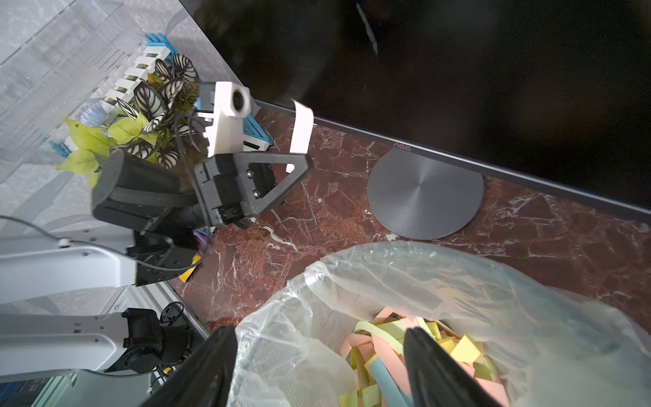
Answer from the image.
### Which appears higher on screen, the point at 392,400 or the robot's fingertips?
the robot's fingertips

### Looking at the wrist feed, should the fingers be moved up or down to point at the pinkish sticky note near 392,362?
down

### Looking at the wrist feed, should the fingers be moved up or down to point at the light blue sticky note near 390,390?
down

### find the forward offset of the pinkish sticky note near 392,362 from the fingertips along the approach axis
112 mm

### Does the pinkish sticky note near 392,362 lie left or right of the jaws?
right

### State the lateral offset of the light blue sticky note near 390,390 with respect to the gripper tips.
right 85 mm

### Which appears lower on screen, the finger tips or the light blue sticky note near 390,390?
the light blue sticky note near 390,390

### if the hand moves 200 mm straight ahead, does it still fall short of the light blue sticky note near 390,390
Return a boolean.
false

